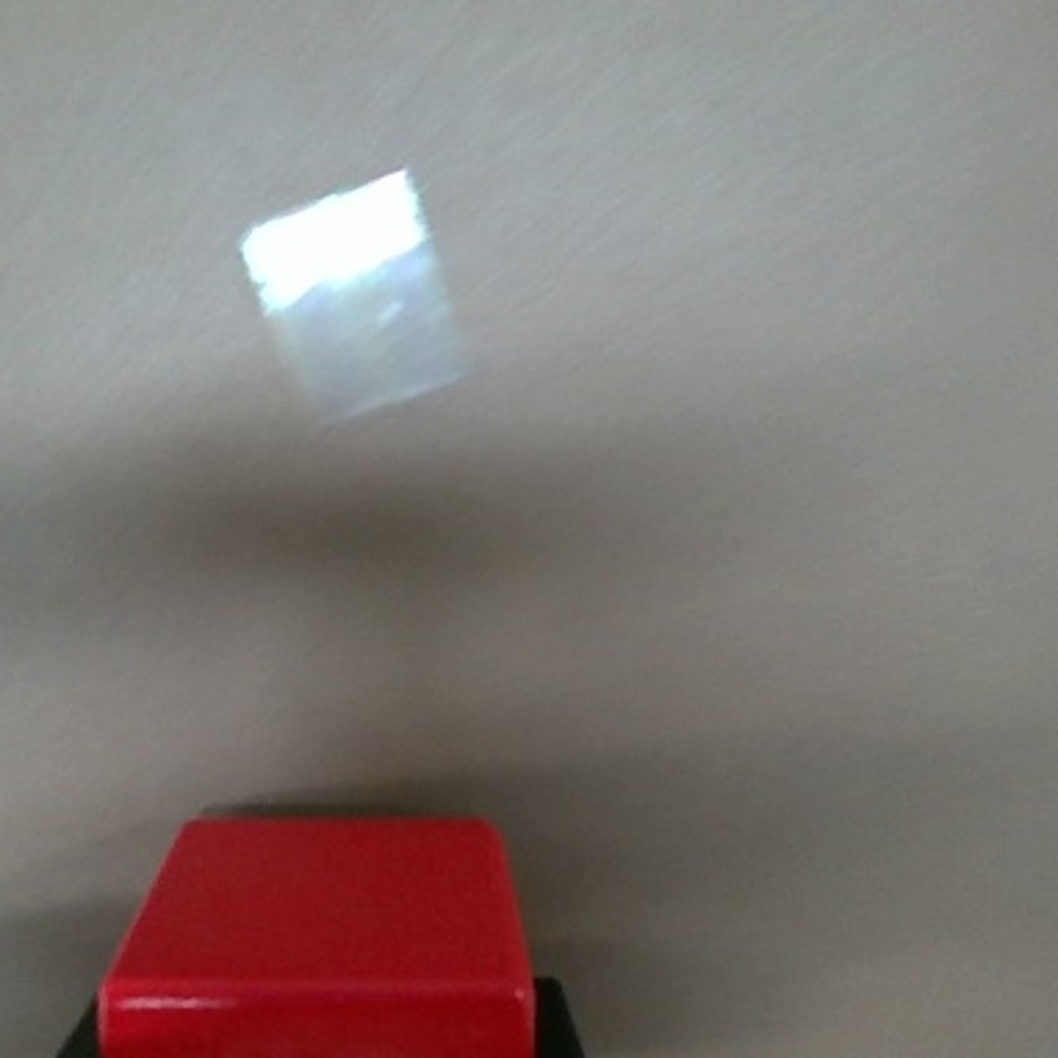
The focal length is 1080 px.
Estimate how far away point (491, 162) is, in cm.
14.8
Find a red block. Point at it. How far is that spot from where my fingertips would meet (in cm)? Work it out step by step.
Where the fingertips would meet: pixel (331, 1032), depth ~ 16.4 cm
Red block: pixel (319, 987), depth ~ 11.9 cm
Forward = object depth - fingertip depth = 11.9 - 16.4 = -4.5 cm
Right of the fingertips ~ 0.2 cm
Down from the fingertips ~ -2.2 cm
Distance = sqrt(forward**2 + right**2 + down**2) = sqrt((-4.5)**2 + 0.2**2 + (-2.2)**2) = 5.0 cm
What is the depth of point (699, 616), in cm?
16.5
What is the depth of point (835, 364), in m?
0.157
